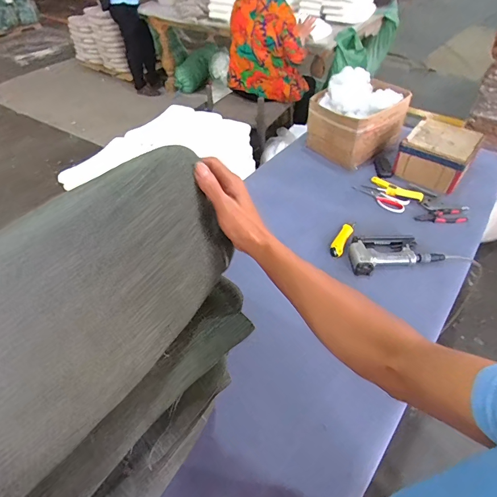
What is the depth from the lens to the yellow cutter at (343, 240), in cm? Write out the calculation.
Edges: (349, 223), (332, 257)
Physical size across the line of sight ≈ 11.3 cm
Apparent size = sqrt((349 - 332)^2 + (257 - 223)^2) = 38 px
Focal length ≈ 340 px
Depth = focal length * physical size / apparent size = 340 * 11.3 / 38 = 101.1 cm
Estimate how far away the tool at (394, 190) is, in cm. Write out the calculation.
Edges: (370, 181), (423, 200)
Physical size across the line of sight ≈ 19.0 cm
Apparent size = sqrt((423 - 370)^2 + (200 - 181)^2) = 56 px
Depth = focal length * physical size / apparent size = 340 * 19.0 / 56 = 115.4 cm
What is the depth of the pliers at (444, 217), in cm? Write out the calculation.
Edges: (414, 218), (467, 218)
Physical size across the line of sight ≈ 17.0 cm
Apparent size = 467 - 414 = 53 px
Depth = focal length * physical size / apparent size = 340 * 17.0 / 53 = 109.1 cm
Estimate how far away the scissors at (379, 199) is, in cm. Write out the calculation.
Edges: (352, 187), (405, 209)
Physical size across the line of sight ≈ 19.5 cm
Apparent size = sqrt((405 - 352)^2 + (209 - 187)^2) = 57 px
Depth = focal length * physical size / apparent size = 340 * 19.5 / 57 = 116.3 cm
